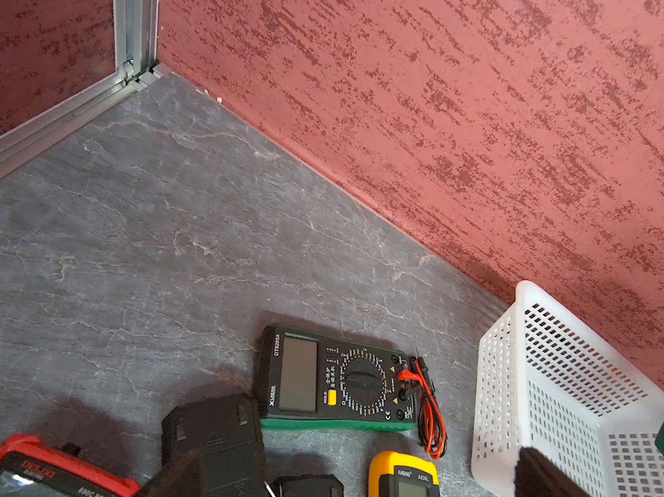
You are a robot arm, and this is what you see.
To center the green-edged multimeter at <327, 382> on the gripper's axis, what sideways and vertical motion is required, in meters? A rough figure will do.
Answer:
left: 0.03 m and down: 0.13 m
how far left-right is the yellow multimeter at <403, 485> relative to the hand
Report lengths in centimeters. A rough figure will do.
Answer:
right: 4 cm
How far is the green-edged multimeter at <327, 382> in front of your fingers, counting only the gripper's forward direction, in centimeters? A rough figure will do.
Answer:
17 cm
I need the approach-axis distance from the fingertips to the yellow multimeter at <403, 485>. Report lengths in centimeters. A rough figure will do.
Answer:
12 cm
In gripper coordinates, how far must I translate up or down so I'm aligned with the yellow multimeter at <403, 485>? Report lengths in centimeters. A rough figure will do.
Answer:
down: 19 cm
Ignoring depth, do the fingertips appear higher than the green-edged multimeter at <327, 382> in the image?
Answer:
no
